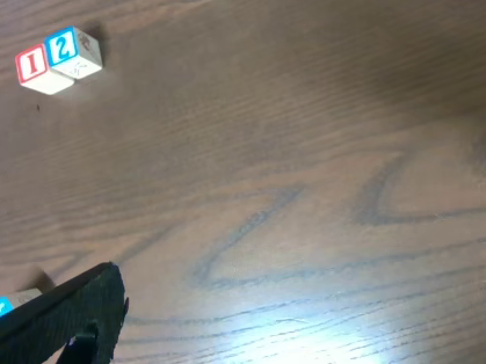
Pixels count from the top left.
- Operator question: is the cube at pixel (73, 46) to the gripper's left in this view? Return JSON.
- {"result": true}
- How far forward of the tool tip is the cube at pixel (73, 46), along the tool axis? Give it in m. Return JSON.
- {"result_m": 0.247}
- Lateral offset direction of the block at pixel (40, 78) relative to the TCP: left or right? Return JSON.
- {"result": "left"}
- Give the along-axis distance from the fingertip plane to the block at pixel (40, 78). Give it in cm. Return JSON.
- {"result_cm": 24.4}
